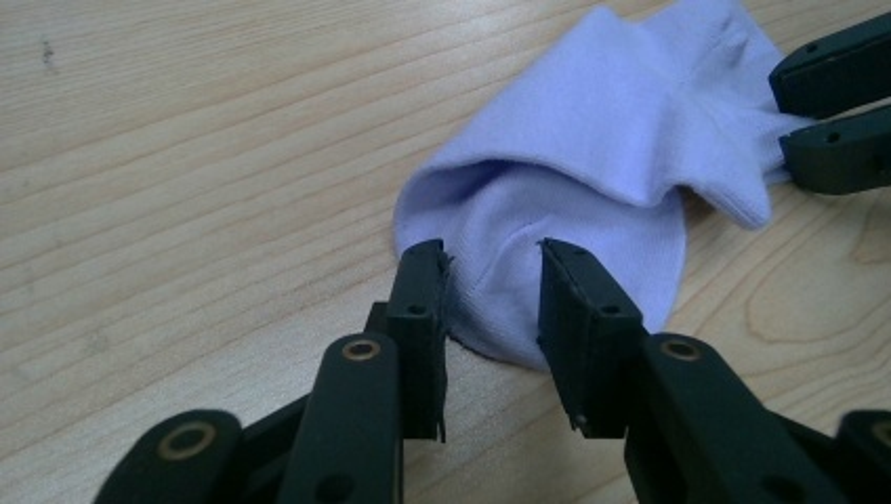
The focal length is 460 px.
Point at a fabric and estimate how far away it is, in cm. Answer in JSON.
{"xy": [635, 116], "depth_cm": 12.6}
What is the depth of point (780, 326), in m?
0.117
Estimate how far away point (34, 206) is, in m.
0.119
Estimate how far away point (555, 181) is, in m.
0.097
